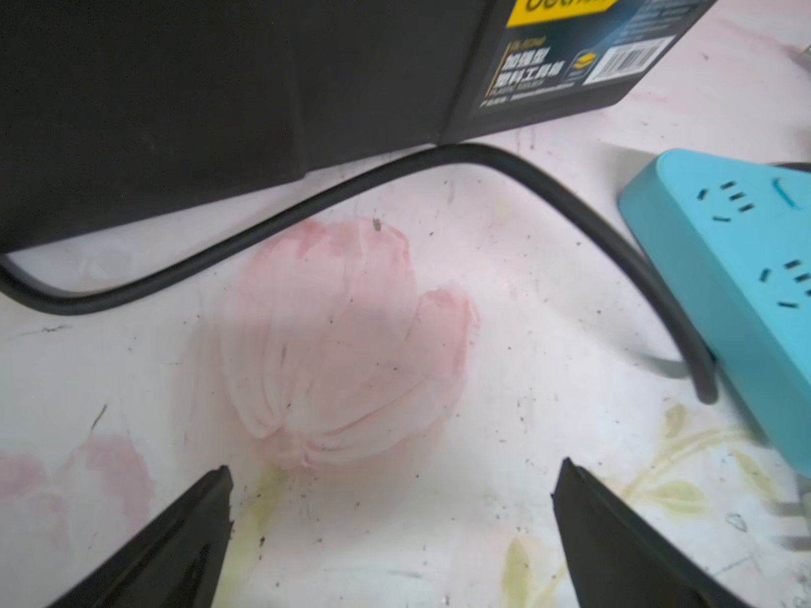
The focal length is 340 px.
[request] Looking down from my wrist, is the blue charger @ [769, 256] off to my left? (Y/N)
[reply] N
[request] How far do you have to raise or lower the gripper, in its own frame, to point straight at the blue charger @ [769, 256] (inches)? Answer in a sentence.
[reply] For the arm to point straight at the blue charger @ [769, 256], its up/down shift in the gripper's own frame is 1.4 in up.
